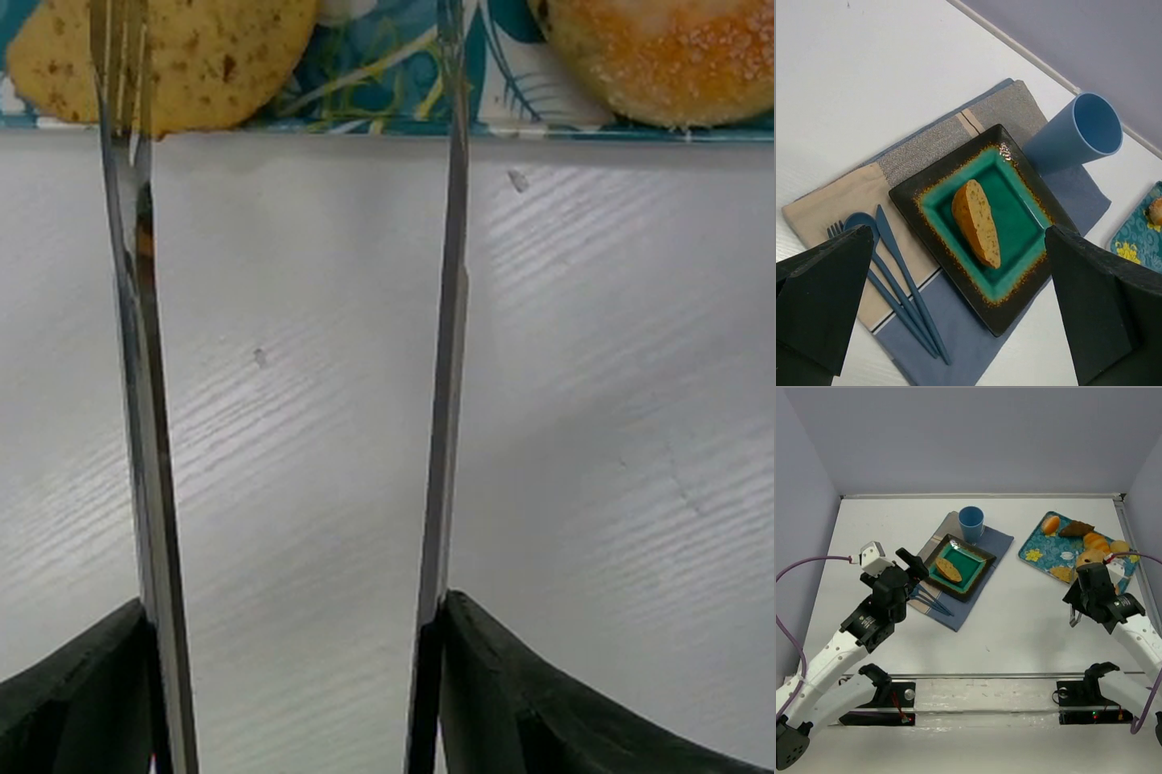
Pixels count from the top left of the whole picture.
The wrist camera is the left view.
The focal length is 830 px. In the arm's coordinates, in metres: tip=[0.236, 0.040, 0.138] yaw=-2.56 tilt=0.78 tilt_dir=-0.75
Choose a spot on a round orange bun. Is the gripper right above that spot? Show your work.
Round orange bun: at (701, 42)
Spot straight below the gripper: (395, 528)
Gap right in the image ~ 0.077 m
Gap up in the image ~ 0.118 m
Image right, in the arm's axes = (cos(yaw), sin(yaw)) = (cos(-2.56), sin(-2.56)) = (-0.836, -0.549)
Image up, in the arm's axes = (-sin(yaw), cos(yaw)) = (0.549, -0.836)
Move = gap right * image right + gap up * image up = 0.077 * (-0.836, -0.549) + 0.118 * (0.549, -0.836) = (0.000, -0.141) m
New position = tip + move = (0.236, 0.040) + (0.000, -0.141) = (0.236, -0.101) m
Length of the move = sqrt(0.000**2 + (-0.141)**2) = 0.141 m
Lined up (within 0.02 m)? 0.141 >= 0.02, so no
